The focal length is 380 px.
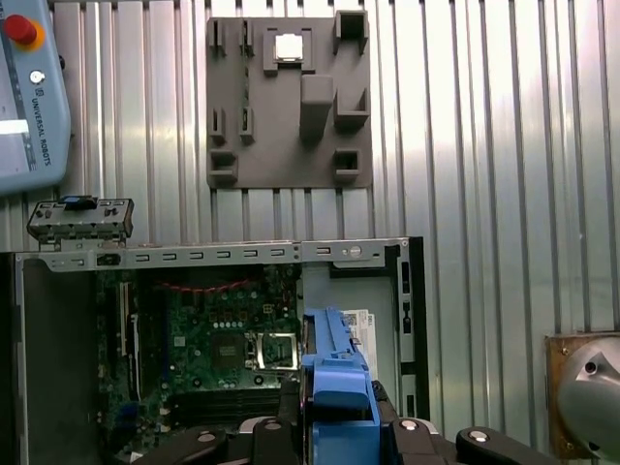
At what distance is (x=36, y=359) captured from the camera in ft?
1.086

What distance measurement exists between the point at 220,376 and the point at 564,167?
51.4 cm

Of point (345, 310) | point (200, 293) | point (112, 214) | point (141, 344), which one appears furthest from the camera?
point (200, 293)

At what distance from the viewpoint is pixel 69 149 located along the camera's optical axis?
0.477m

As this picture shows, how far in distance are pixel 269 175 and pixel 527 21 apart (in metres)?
0.397

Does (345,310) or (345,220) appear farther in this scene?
(345,220)

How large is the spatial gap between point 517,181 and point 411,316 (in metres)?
0.290

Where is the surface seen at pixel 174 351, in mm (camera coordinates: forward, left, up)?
(463, 164, -139)

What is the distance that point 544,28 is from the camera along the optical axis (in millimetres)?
501

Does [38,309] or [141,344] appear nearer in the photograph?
[38,309]

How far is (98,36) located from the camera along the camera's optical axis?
0.483 metres

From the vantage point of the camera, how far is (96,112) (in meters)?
0.479

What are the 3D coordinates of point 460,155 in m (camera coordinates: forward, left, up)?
(0.493, -0.194, 0.105)

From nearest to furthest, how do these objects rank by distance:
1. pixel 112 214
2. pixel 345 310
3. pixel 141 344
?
1. pixel 345 310
2. pixel 112 214
3. pixel 141 344

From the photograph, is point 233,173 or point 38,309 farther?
point 233,173

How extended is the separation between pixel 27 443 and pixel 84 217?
7.62 inches

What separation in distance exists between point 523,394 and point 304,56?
20.16 inches

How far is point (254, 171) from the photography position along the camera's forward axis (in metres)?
0.478

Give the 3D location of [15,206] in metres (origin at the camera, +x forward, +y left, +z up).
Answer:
(0.474, 0.370, 0.038)

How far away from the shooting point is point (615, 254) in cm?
49.5

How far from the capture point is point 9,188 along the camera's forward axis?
0.447 metres

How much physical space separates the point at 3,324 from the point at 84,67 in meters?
0.337

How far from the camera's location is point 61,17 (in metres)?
0.482
